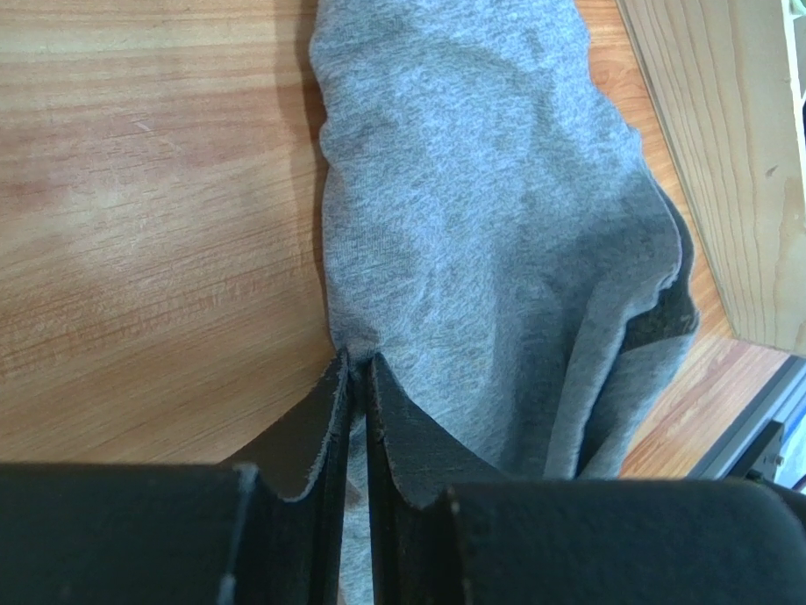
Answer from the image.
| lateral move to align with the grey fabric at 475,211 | Right by 1.3 in. |
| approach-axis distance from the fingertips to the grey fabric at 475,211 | 1.6 in. |
